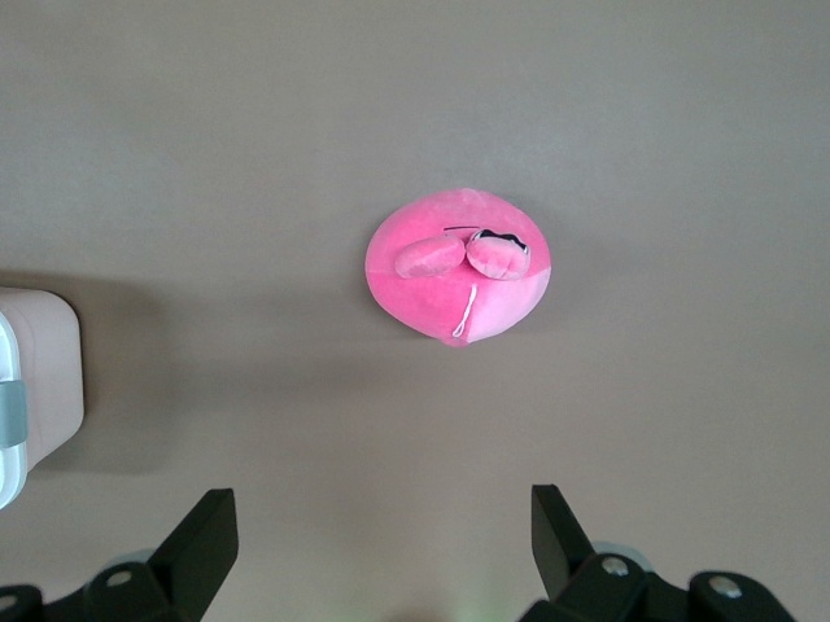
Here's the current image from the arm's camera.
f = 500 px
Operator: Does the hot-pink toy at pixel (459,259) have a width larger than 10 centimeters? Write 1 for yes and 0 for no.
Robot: 1
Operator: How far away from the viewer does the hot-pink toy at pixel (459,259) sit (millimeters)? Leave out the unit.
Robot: 419
